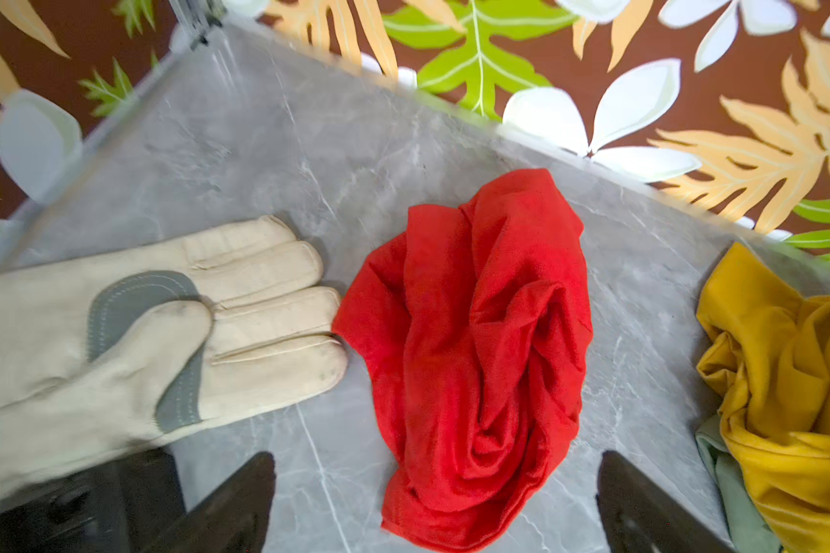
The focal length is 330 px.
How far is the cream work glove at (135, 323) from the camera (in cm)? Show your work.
Real size ≈ 13.4 cm
Edge pixels: (118, 252), (165, 443)
Size in the image = √((165 − 118)² + (443 − 252)²) = 197 px
Depth = focal length × real size ÷ size in the image = 330 × 13.4 ÷ 197 = 22.4 cm
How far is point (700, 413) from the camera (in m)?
0.295
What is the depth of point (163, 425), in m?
0.202
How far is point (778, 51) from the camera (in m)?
0.271
